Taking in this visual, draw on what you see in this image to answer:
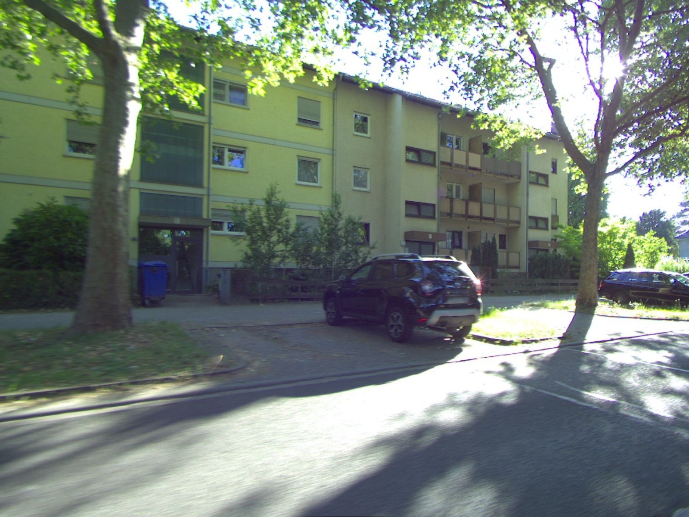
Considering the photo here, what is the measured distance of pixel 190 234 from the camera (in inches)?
744

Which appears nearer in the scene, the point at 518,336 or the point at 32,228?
the point at 518,336

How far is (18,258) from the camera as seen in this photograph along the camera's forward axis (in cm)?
1282

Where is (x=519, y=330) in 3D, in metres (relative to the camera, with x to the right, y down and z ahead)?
(3.65, 1.45, 8.81)

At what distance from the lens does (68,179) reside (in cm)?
1574

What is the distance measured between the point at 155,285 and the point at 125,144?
19.7 feet

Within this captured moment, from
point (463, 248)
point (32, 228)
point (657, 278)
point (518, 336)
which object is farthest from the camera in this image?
point (463, 248)

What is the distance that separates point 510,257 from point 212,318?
21.4 meters

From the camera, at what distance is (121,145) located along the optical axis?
777 centimetres

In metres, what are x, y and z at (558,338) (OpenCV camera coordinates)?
(4.38, 1.58, 8.60)

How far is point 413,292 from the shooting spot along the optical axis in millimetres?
7819

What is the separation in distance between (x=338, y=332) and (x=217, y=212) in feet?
38.0

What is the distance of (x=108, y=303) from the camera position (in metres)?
7.38

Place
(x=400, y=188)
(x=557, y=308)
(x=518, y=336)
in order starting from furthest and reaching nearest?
1. (x=400, y=188)
2. (x=557, y=308)
3. (x=518, y=336)

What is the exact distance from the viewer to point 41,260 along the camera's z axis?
11995 mm

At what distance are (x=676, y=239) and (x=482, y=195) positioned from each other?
189ft

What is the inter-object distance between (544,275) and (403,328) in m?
18.5

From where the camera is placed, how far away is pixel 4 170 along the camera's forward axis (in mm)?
14829

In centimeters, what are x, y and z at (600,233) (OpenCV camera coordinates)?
(1594, -148, 2628)

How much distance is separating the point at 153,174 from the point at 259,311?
26.1ft

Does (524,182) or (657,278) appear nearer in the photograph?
(657,278)

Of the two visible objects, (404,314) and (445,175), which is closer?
(404,314)

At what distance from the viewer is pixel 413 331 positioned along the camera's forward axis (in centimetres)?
907
